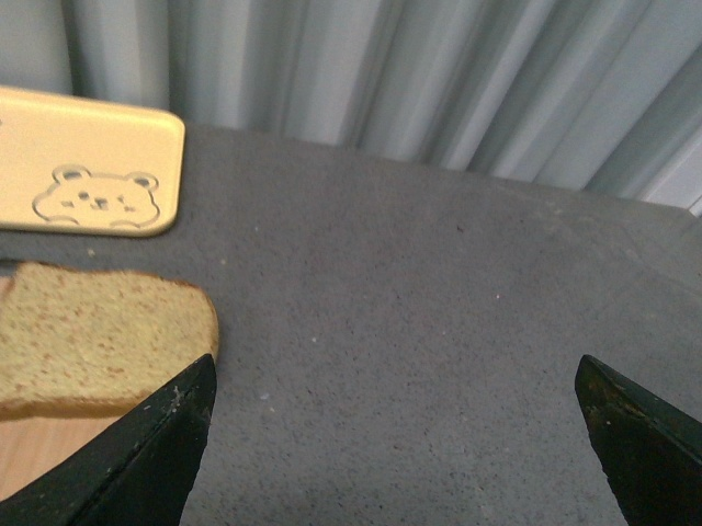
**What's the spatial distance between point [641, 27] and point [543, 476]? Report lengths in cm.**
59.4 centimeters.

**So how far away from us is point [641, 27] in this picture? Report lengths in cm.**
58.3 centimeters.

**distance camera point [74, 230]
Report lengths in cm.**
37.9 centimeters.

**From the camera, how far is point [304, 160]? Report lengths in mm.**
595 millimeters.

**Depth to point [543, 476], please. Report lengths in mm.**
348 millimeters.

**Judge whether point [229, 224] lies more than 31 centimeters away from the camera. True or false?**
True.

